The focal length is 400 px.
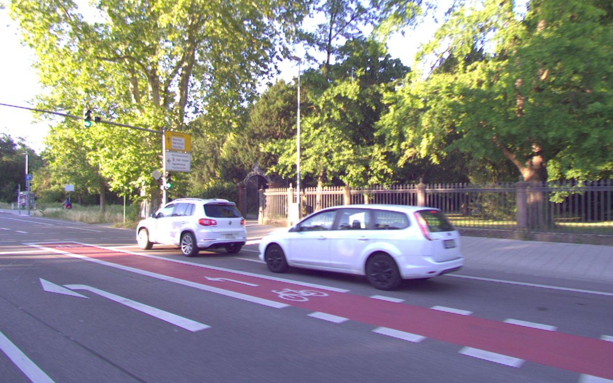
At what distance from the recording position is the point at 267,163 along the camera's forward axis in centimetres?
4233

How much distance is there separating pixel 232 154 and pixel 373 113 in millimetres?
18488

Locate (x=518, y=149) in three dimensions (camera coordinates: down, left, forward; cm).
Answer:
(-147, -770, 1487)

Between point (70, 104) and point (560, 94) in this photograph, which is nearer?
point (560, 94)

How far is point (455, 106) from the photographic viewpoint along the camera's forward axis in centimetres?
1438

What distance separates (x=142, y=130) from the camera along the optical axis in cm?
2101

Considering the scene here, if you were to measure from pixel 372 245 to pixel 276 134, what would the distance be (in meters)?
39.6

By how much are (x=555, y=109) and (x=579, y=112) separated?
1.92 m

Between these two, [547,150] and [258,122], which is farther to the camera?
[258,122]

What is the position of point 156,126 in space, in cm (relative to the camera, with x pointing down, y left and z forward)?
(-398, 951, 2504)

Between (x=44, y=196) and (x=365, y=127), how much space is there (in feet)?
232

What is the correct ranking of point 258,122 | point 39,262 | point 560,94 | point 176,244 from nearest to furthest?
point 39,262, point 176,244, point 560,94, point 258,122

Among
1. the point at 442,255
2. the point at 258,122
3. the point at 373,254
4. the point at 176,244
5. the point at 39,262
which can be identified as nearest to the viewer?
the point at 442,255

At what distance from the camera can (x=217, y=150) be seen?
5596cm

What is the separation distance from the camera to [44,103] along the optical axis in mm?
27569

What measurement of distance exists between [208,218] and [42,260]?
445cm

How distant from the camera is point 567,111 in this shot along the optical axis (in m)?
13.2

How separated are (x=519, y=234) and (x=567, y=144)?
11.4 feet

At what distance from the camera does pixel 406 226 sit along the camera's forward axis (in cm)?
750

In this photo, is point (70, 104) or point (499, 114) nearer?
point (499, 114)

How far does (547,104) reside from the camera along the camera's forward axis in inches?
557

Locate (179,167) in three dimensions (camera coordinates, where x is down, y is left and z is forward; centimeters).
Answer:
(-134, 717, 2235)

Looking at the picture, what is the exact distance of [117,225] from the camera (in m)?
24.7
